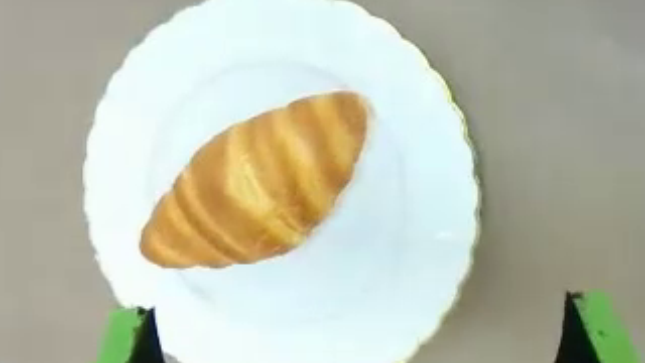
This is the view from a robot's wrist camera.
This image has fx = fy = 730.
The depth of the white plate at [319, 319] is 0.385 m.
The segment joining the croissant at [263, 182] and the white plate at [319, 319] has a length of 0.091 m.
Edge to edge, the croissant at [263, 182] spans 0.067 m.
